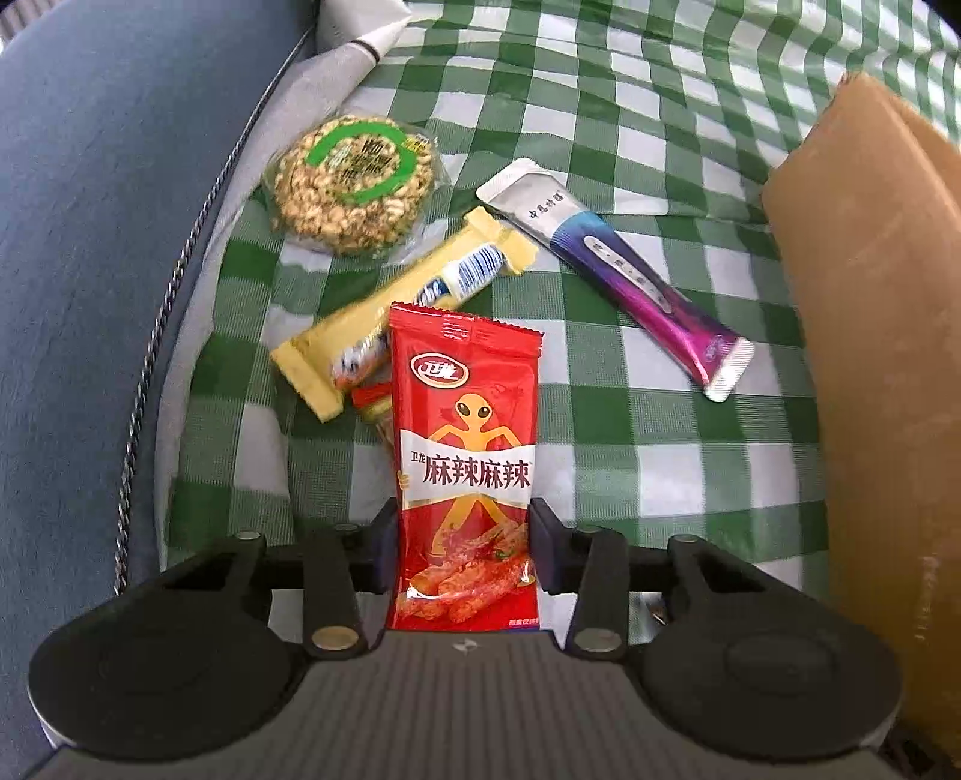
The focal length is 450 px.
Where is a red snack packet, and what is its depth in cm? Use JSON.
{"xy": [465, 372], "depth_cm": 14.4}
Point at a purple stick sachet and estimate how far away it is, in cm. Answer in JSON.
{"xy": [525, 193], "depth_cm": 21.6}
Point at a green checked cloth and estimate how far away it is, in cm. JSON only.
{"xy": [662, 109], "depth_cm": 25.2}
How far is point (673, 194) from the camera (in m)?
0.23
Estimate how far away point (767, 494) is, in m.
0.18
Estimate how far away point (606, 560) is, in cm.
8.3
